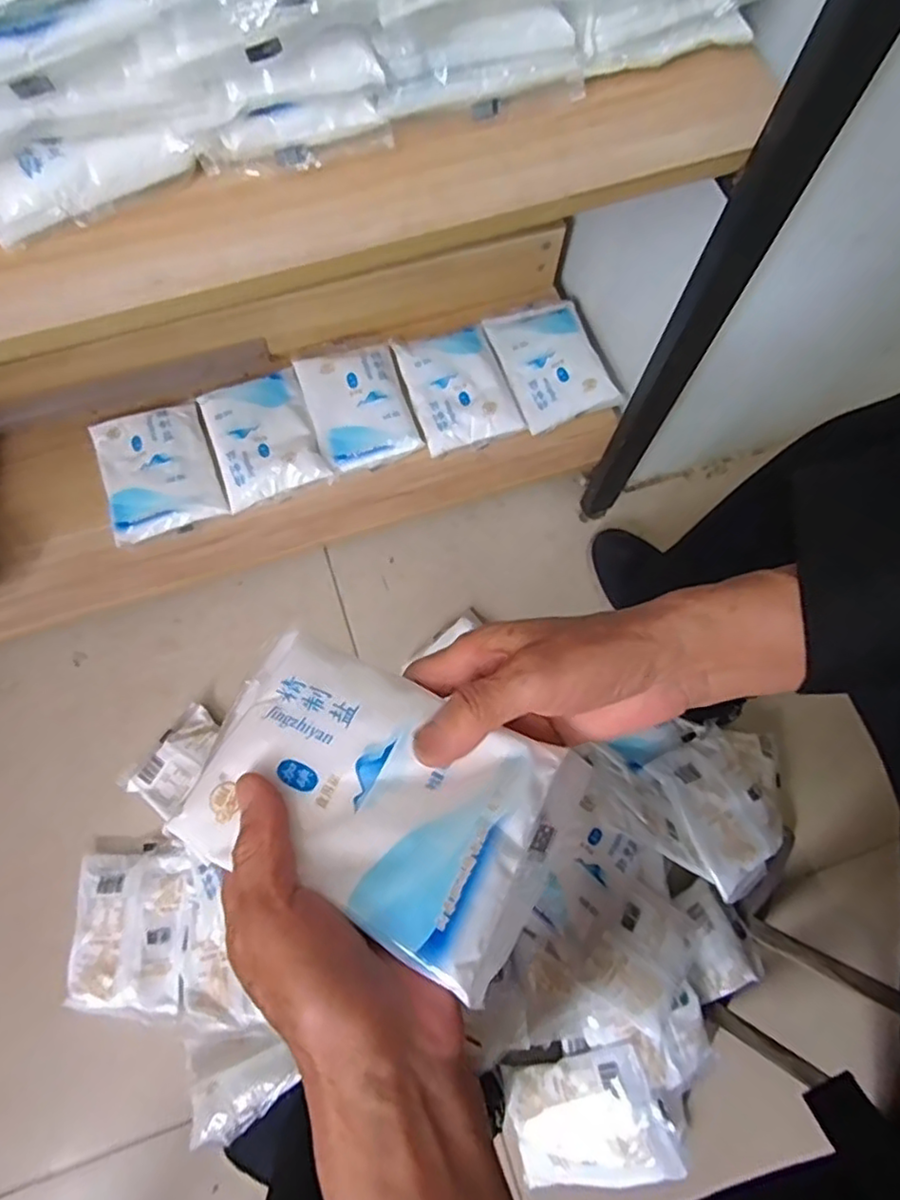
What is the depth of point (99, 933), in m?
0.66
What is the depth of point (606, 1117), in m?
0.60
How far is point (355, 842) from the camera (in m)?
0.28
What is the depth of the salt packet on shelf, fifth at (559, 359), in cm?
75.6
